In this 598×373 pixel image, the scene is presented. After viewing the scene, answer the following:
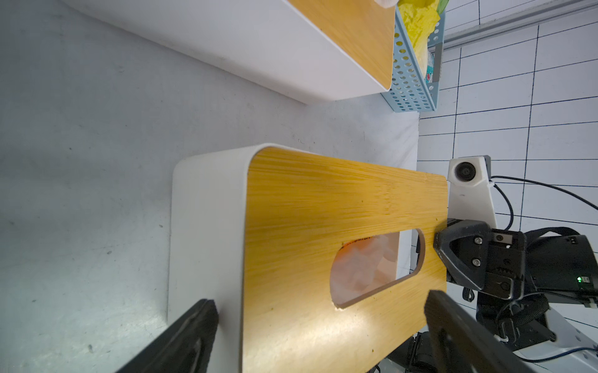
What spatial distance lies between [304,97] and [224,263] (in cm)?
17.5

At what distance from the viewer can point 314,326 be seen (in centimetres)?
10.7

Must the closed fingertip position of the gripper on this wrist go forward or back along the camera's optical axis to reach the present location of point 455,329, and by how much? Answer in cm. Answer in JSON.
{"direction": "back", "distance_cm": 2.3}

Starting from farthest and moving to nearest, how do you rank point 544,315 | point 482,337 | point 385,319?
point 544,315 > point 385,319 > point 482,337

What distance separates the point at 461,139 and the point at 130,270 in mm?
806

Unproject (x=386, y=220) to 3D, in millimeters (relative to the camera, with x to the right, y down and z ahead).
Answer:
(54, 22, 148)

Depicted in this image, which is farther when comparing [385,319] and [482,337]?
[385,319]

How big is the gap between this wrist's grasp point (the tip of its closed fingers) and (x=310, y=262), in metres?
0.018

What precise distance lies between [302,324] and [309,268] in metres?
0.025

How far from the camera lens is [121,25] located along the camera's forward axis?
117 millimetres

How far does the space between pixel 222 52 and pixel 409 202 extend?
16.9 cm

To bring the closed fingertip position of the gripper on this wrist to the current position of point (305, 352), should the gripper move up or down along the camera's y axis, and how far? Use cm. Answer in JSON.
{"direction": "down", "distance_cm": 2.6}

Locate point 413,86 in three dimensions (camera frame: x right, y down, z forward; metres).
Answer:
(0.175, -0.160, 0.356)

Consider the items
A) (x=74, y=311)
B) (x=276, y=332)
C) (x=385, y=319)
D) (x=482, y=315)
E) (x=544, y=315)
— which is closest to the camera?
(x=276, y=332)

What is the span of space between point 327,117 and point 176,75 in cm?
18.1

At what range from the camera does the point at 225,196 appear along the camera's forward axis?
92mm

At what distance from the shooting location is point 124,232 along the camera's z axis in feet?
0.416

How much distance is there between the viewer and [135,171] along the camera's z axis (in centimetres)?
12.9

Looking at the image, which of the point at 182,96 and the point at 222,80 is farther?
the point at 222,80

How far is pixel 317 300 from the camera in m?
0.108

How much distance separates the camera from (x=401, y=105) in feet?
1.412

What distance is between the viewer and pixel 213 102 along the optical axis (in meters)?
0.163

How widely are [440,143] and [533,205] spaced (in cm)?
27.7

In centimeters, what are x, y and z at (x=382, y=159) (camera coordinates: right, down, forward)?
(15.2, -5.5, 44.2)

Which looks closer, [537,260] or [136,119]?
[136,119]

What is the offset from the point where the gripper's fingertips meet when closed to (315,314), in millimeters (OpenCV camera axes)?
(3, 11, 12)

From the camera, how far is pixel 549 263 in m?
0.229
